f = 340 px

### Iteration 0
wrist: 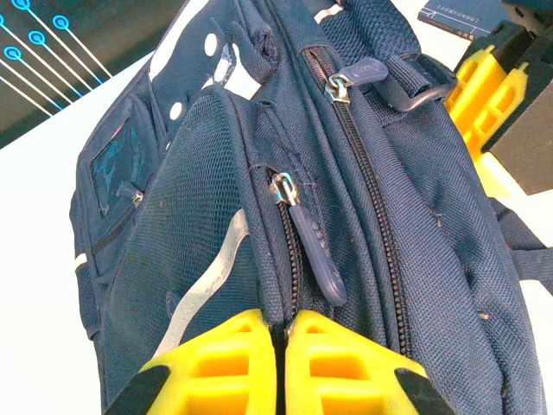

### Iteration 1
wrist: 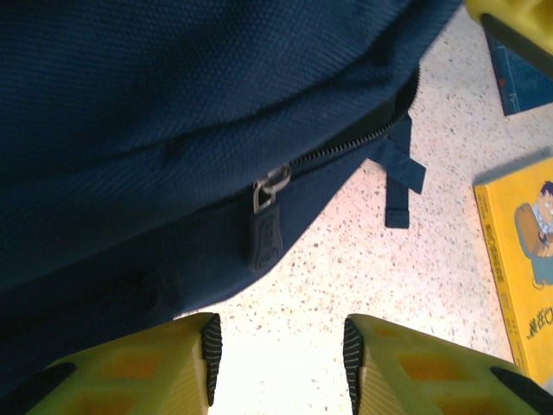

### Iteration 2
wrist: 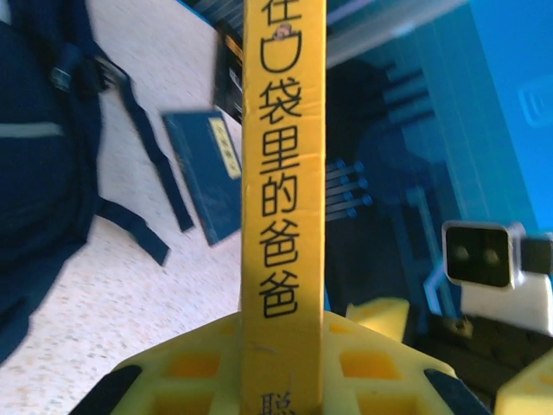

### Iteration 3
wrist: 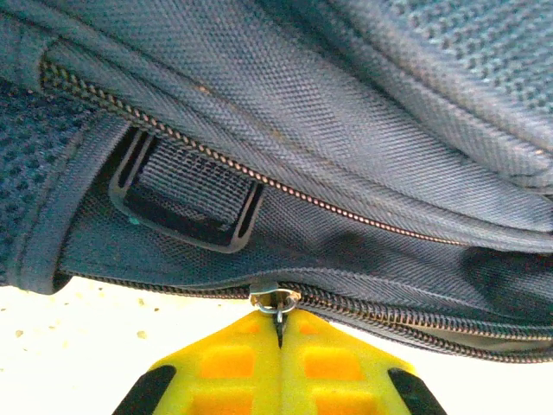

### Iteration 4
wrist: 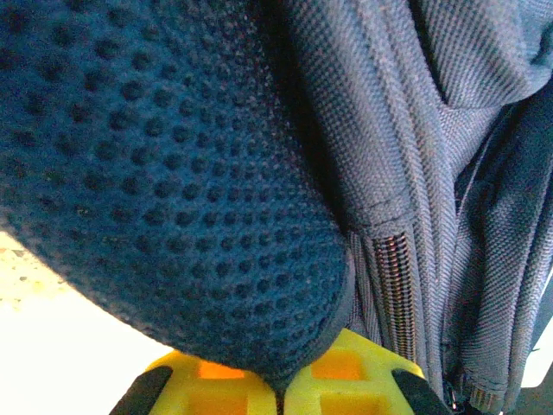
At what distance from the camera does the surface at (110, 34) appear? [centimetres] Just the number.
3.9
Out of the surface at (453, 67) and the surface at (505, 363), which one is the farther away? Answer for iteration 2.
surface at (453, 67)
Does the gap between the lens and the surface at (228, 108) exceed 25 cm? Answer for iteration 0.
No
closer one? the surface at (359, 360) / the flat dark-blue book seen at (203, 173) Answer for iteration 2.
surface at (359, 360)
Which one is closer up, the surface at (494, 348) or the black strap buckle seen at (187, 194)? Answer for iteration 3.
black strap buckle seen at (187, 194)
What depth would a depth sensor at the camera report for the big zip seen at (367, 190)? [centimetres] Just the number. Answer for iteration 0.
9.9
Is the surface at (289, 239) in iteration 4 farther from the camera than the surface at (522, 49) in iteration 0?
No
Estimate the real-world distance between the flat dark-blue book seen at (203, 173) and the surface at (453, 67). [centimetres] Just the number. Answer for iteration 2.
53.5
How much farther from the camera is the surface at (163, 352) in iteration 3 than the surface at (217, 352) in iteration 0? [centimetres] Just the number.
5.1
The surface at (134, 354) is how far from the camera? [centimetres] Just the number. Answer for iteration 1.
7.0
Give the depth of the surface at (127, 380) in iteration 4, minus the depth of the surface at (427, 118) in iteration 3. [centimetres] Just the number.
5.2
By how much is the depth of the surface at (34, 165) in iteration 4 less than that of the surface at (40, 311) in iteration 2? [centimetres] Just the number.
22.5
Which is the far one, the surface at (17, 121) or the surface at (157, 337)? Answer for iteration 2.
surface at (157, 337)
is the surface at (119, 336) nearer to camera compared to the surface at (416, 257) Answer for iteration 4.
No
